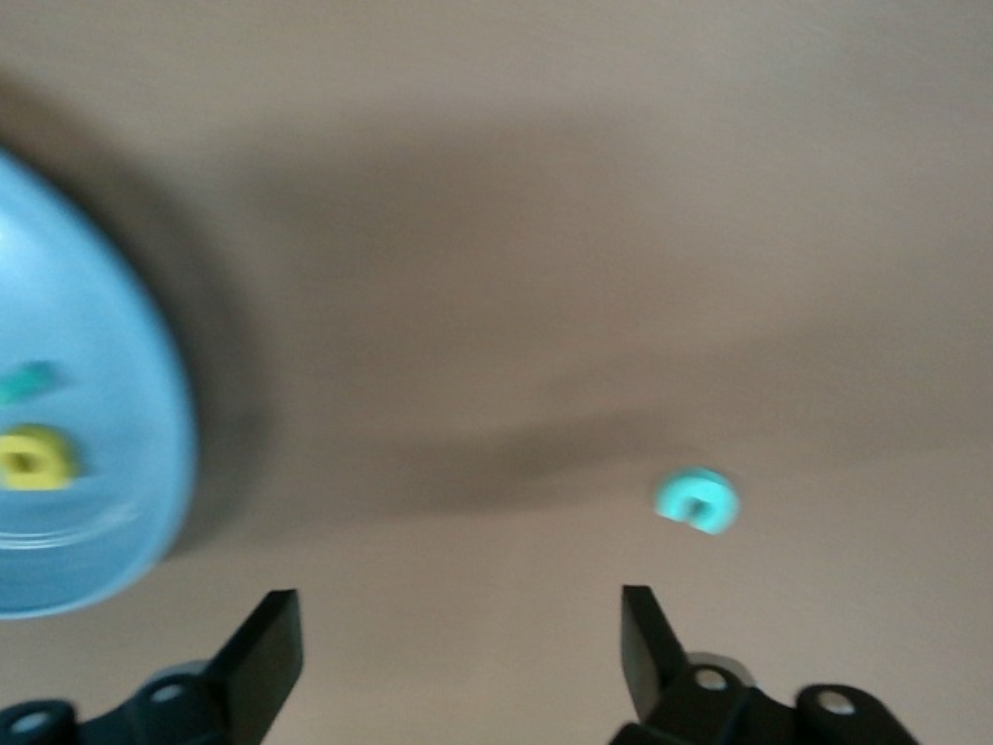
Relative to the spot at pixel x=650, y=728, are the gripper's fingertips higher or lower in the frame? higher
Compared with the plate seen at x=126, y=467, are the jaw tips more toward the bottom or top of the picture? bottom
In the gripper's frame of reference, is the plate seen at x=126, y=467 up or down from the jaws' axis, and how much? up 0.025 m
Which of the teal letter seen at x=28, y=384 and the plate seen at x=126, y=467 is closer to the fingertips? plate
